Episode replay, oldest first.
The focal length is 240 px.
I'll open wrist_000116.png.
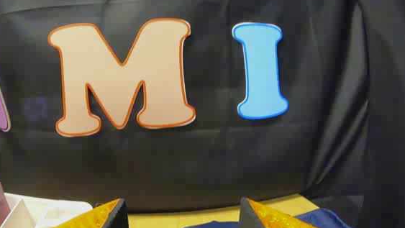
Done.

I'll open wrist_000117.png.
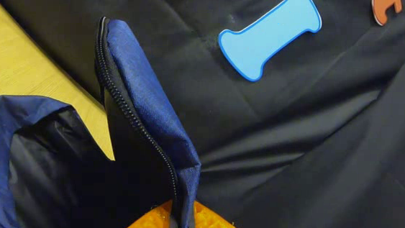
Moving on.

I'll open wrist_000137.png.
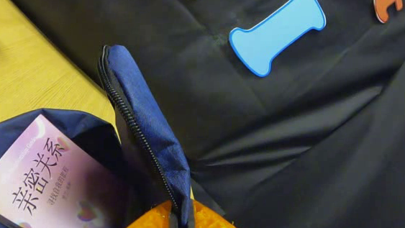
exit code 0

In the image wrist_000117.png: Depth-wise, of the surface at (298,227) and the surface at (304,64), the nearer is the surface at (304,64).
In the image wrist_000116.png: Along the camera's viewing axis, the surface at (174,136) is 610 millimetres out.
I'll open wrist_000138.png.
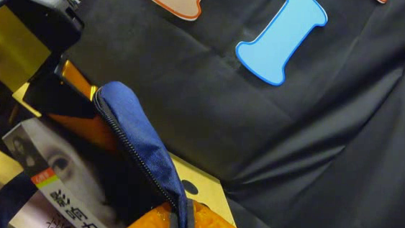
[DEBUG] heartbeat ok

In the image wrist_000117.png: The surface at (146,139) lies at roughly 116 millimetres from the camera.
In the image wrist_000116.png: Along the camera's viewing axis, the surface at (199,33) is 569 millimetres out.
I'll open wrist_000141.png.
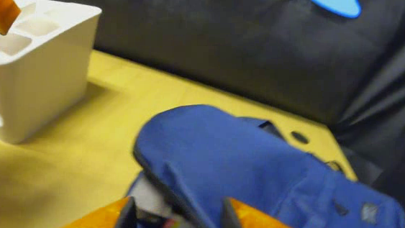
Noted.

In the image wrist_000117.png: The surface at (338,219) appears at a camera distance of 644 millimetres.
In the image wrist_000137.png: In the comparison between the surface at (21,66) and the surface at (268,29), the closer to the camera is the surface at (21,66).
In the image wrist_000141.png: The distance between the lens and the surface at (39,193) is 225 millimetres.
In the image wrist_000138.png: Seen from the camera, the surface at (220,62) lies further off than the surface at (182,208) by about 448 millimetres.
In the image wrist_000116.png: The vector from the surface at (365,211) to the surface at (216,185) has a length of 709 millimetres.
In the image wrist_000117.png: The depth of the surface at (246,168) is 782 millimetres.
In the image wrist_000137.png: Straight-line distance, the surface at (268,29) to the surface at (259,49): 64 millimetres.
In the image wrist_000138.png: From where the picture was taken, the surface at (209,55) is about 552 millimetres away.
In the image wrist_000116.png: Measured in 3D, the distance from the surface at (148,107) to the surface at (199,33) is 257 millimetres.
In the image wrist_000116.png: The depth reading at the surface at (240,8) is 590 millimetres.
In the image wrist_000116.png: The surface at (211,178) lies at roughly 660 millimetres from the camera.
